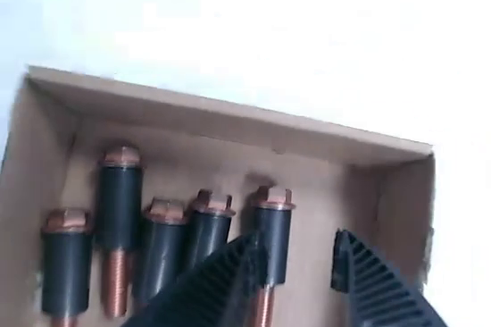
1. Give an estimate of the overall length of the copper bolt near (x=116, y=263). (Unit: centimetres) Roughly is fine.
3 cm
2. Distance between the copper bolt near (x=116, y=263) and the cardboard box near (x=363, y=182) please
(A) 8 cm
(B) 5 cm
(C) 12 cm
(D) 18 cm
(C)
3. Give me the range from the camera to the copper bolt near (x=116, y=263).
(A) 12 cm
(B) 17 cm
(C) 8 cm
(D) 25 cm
(B)
